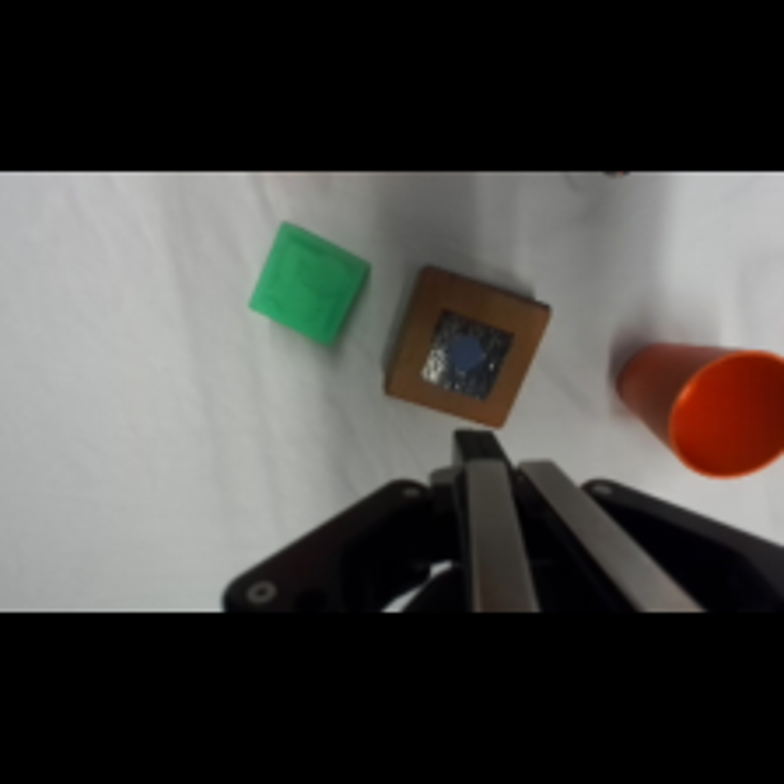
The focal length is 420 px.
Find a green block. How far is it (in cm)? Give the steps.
Position in the image: (309, 285)
Endpoints: (266, 264), (350, 306)
Size in pixels = sqrt((350 - 266)^2 + (306 - 264)^2) = 94 px
Physical size: about 5.6 cm
Depth = focal length * physical size / size in pixels = 420 * 5.6 / 94 = 25.0 cm
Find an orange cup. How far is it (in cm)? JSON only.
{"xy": [719, 411], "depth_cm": 30.3}
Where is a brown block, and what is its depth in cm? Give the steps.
Position in the image: (439, 292)
Endpoints: (402, 327), (525, 368)
Size in pixels = sqrt((525 - 402)^2 + (368 - 327)^2) = 130 px
Physical size: about 8.8 cm
Depth = focal length * physical size / size in pixels = 420 * 8.8 / 130 = 28.4 cm
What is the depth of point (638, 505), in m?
0.10
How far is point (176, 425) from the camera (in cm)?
33.8
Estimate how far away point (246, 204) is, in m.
0.29
